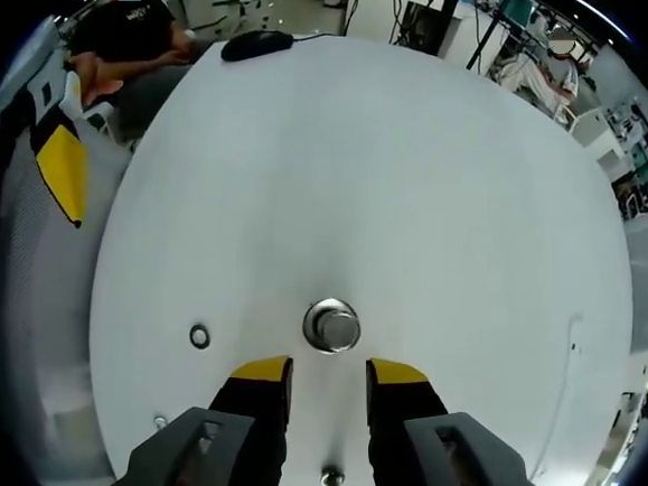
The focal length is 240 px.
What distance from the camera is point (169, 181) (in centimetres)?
18.8

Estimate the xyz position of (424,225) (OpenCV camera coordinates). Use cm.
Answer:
(8.3, -1.5, 18.5)

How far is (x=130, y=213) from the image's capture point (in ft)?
0.582

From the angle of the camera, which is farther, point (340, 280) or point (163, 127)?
point (163, 127)

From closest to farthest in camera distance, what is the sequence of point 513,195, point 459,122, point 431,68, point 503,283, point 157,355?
point 157,355
point 503,283
point 513,195
point 459,122
point 431,68

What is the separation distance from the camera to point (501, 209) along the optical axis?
0.644ft

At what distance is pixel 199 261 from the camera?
16.7cm

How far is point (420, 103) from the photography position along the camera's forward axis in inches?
9.22

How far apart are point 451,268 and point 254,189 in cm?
17.4

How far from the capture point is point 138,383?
0.131 meters

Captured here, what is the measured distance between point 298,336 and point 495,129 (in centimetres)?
34.9

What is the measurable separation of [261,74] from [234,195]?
0.607ft

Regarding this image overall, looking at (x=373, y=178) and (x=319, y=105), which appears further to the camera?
(x=319, y=105)

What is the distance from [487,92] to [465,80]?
4.6 centimetres

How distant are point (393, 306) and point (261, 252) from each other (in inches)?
4.13

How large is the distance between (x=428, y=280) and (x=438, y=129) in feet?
0.561

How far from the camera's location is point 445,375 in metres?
0.148

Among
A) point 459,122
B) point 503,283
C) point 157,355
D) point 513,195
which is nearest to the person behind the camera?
point 157,355

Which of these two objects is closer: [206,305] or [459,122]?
[206,305]

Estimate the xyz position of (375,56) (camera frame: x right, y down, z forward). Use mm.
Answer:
(77, -278, 267)

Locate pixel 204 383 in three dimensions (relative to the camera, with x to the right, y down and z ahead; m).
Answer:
(-0.090, 0.104, 0.139)

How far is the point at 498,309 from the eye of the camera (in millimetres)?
166

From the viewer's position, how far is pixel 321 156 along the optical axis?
200 millimetres
